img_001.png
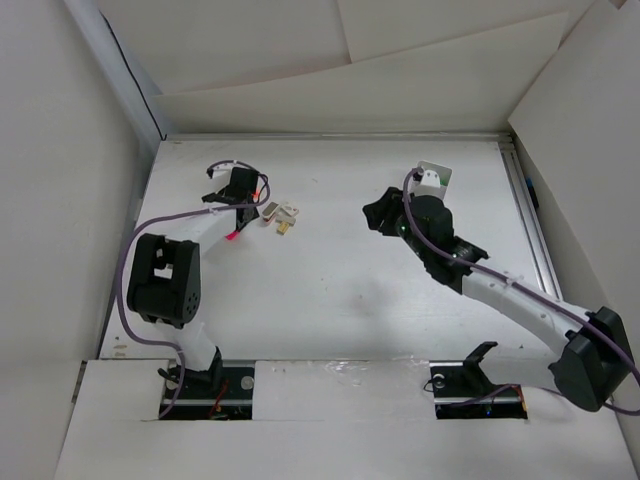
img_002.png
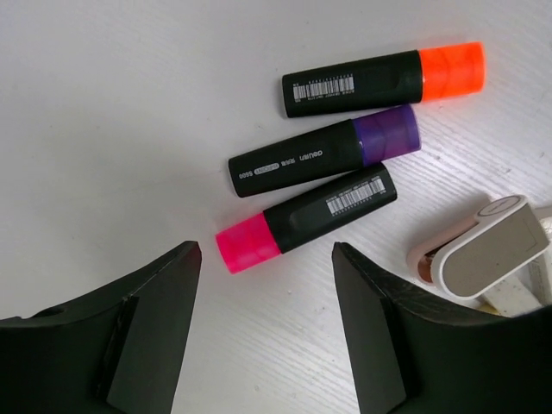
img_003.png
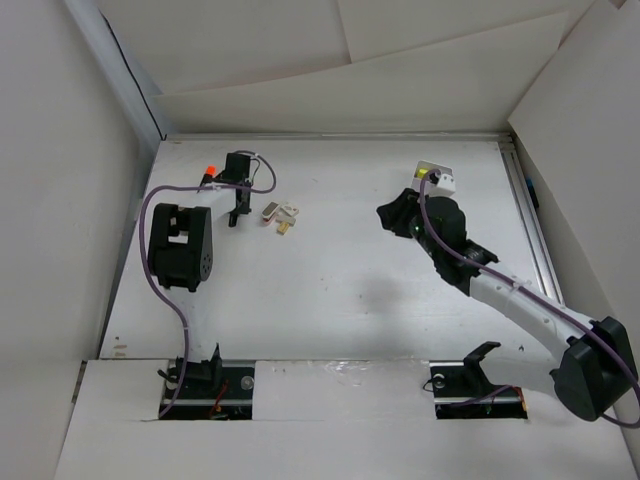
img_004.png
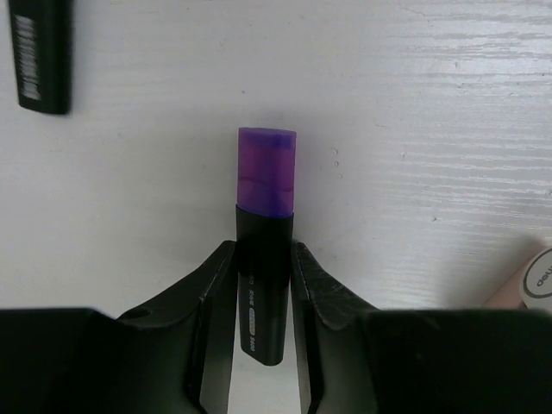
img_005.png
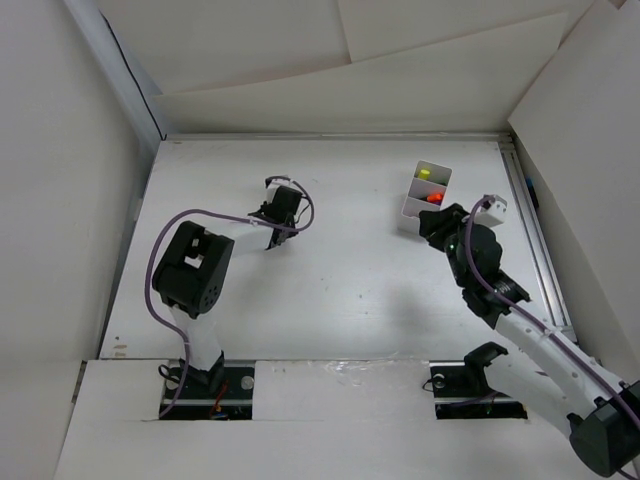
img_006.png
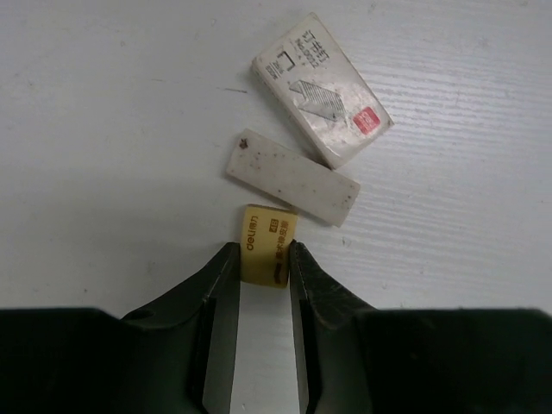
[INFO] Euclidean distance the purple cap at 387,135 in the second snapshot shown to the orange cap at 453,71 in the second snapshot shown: 4.6 centimetres
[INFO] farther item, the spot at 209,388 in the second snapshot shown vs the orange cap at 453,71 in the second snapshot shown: the spot at 209,388 in the second snapshot shown
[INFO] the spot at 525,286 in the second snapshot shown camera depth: 18.8 centimetres
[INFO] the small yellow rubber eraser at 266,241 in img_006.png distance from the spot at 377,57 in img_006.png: 9.2 centimetres
